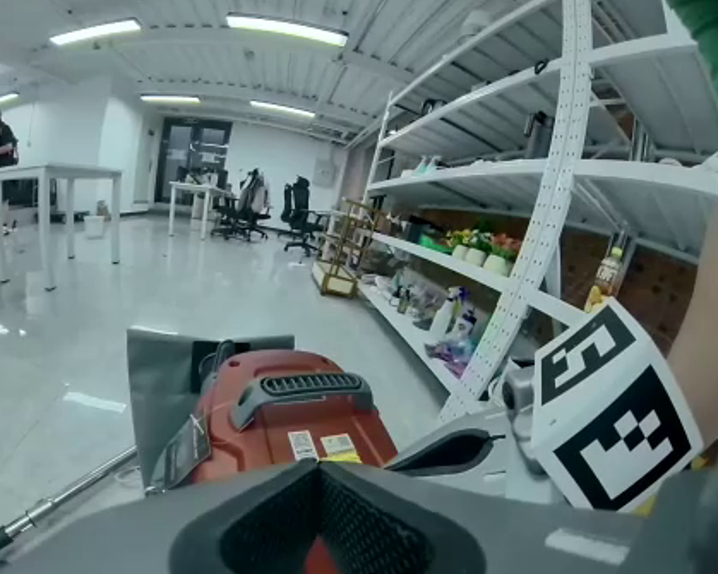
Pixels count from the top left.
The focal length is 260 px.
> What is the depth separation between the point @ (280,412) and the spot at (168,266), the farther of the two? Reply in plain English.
1.63m farther.
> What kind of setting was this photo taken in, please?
An indoor workspace or office-like room
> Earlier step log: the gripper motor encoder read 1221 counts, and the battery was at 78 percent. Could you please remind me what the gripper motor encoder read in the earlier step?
1221 counts
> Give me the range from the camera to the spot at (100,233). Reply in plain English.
It's about 2.21m away.
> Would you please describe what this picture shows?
A wide-angle view of a bright room with a red and grey device in the foreground, white metal shelves holding bottles and potted plants on the right, and tables and office chairs in the background.
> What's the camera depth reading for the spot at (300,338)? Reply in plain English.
About 1.32m from the camera.
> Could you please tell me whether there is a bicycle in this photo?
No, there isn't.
